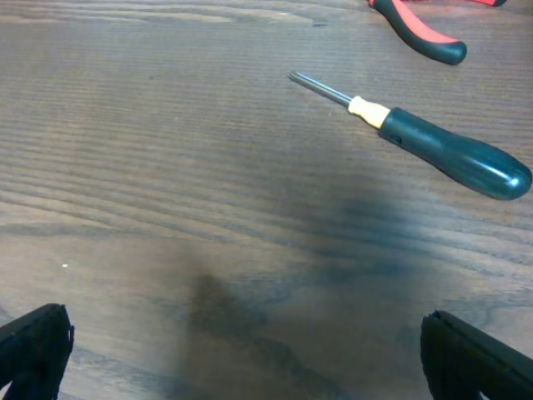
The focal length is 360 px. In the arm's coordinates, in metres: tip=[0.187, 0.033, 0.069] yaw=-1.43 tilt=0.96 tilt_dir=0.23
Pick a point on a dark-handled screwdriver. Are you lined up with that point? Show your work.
Dark-handled screwdriver: at (469, 160)
Spot straight below the gripper: (268, 358)
Offset right in the image ≈ 0.105 m
Offset up in the image ≈ 0.089 m
Image right, in the arm's axes = (cos(yaw), sin(yaw)) = (cos(-1.43), sin(-1.43)) = (0.140, -0.990)
Image up, in the arm's axes = (-sin(yaw), cos(yaw)) = (0.990, 0.140)
Move = offset right × image right + offset up × image up = 0.105 × (0.140, -0.990) + 0.089 × (0.990, 0.140) = (0.103, -0.091) m
Target = tip + move = (0.187, 0.033) + (0.103, -0.091) = (0.290, -0.058) m
Distance to move = √(0.103² + (-0.091)²) = 0.137 m
Lined up (within 0.02 m)? 0.137 ≥ 0.02, so no
